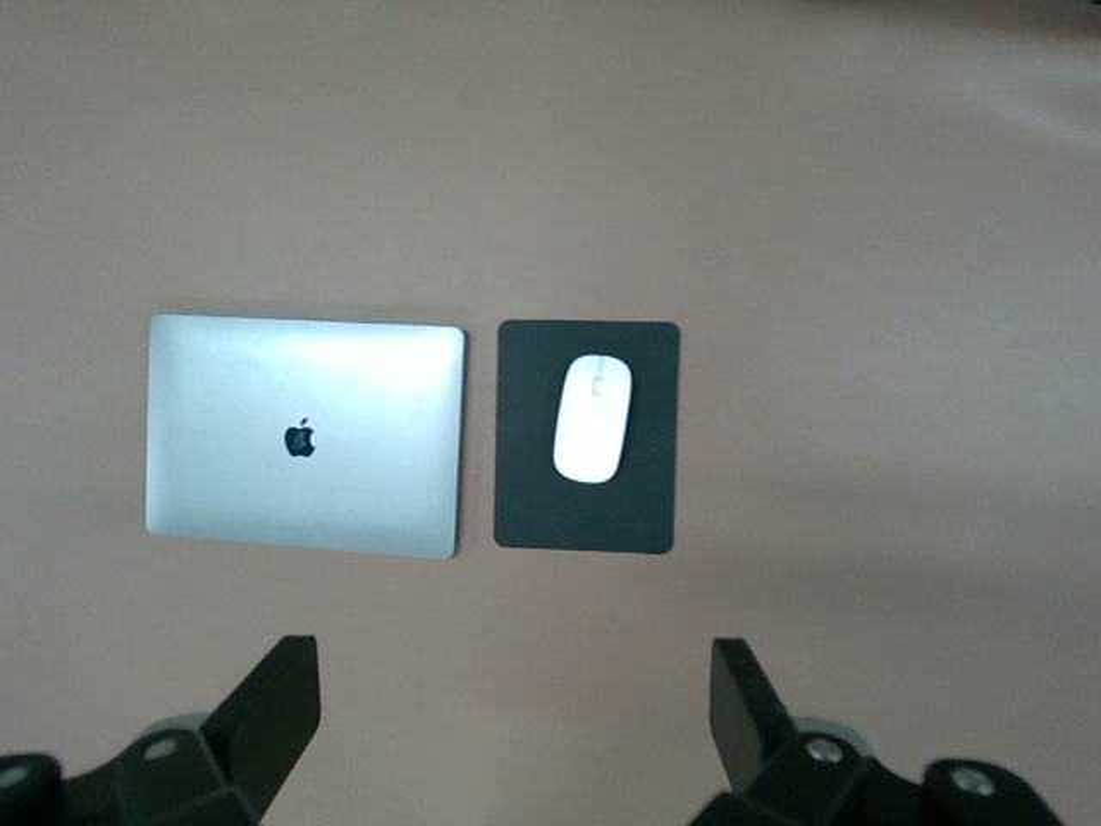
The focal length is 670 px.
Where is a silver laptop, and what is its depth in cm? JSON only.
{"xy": [307, 434], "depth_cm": 62.2}
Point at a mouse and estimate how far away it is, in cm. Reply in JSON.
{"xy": [594, 405], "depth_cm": 59.1}
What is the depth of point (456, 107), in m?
0.602
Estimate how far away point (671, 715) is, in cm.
60.7
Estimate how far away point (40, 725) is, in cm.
65.9
